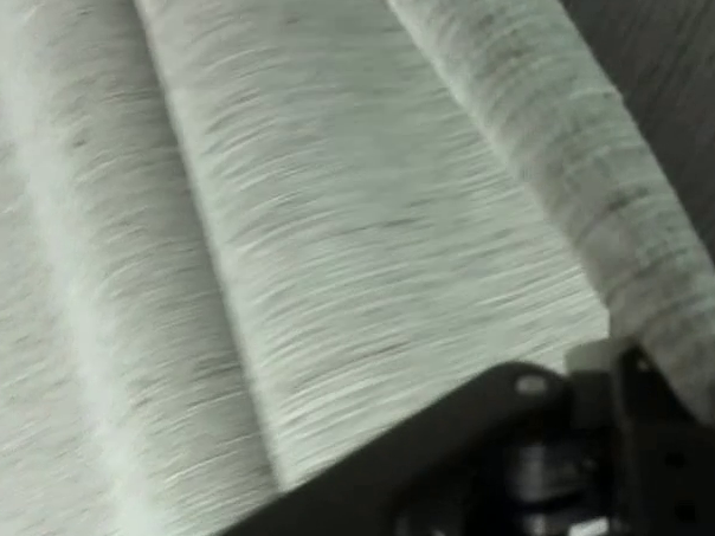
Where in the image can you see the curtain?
(392, 175)

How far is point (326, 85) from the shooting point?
286mm

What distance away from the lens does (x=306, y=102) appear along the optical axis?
0.286 m

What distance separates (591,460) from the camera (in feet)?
0.401

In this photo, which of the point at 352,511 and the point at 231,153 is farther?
the point at 231,153

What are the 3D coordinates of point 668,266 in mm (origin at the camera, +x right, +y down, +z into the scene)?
(45, 0, 123)

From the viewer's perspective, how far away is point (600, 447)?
121 mm

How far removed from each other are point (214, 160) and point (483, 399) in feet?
0.659

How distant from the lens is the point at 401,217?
0.895ft

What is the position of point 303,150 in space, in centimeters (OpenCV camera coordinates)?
(-1.7, -3.8, 28.3)

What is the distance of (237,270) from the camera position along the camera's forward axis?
295mm

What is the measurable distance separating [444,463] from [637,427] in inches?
0.92

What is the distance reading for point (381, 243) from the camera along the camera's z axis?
0.271 metres

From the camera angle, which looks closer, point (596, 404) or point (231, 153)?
point (596, 404)

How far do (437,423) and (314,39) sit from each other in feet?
0.665

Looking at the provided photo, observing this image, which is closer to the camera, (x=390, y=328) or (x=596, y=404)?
(x=596, y=404)

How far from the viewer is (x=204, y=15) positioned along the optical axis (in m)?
0.303
